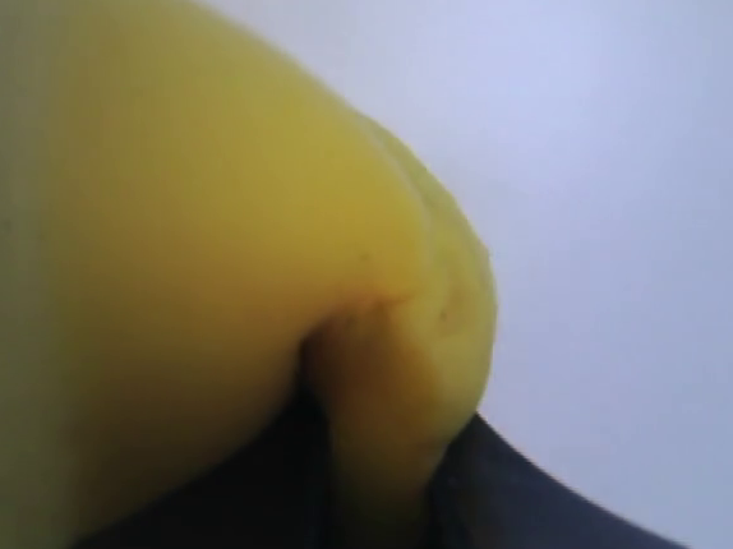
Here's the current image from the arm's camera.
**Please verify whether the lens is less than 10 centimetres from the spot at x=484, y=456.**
Yes

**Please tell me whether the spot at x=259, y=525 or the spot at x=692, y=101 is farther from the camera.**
The spot at x=692, y=101

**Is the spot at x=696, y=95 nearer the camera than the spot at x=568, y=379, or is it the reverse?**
The spot at x=696, y=95

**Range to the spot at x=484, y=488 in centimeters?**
Approximately 7.3 centimetres

